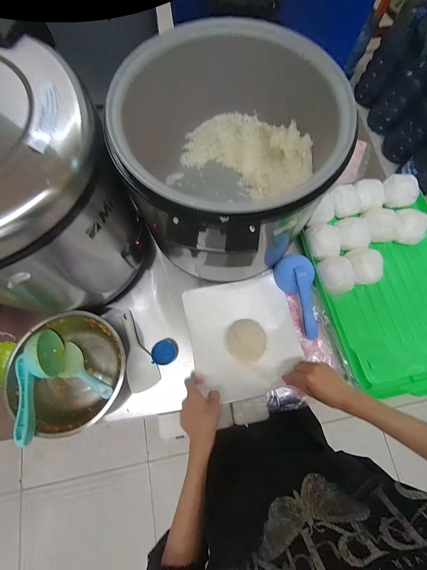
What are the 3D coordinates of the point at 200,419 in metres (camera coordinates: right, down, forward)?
(-0.022, 0.237, 0.413)

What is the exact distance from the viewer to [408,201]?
0.608 meters

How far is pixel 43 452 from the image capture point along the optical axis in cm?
116.3

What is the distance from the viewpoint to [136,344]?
55.1cm

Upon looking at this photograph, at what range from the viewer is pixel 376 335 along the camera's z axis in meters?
0.564

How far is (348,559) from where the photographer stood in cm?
20.0

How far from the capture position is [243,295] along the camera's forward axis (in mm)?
595

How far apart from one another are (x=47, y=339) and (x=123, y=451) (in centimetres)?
102.3

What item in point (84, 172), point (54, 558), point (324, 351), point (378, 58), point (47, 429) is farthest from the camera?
point (378, 58)

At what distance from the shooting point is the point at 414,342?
563 mm

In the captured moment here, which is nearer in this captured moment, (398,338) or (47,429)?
(47,429)

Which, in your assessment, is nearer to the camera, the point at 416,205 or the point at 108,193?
the point at 108,193

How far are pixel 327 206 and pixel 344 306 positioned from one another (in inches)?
9.83

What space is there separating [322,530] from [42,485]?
1.581m

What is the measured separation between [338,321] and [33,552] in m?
1.793

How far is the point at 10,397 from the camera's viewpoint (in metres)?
0.455

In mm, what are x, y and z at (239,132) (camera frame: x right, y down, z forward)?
(60, -348, 537)

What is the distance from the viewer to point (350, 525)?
22.7 centimetres

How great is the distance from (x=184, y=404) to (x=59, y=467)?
126.8cm

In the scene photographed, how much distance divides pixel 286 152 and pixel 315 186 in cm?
21.5

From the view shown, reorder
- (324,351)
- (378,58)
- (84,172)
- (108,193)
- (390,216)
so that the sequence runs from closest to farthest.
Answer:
(84,172) → (108,193) → (324,351) → (390,216) → (378,58)

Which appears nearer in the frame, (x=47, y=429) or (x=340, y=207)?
(x=47, y=429)

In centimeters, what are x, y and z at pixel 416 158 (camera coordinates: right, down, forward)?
(134.9, -84.1, 156.3)
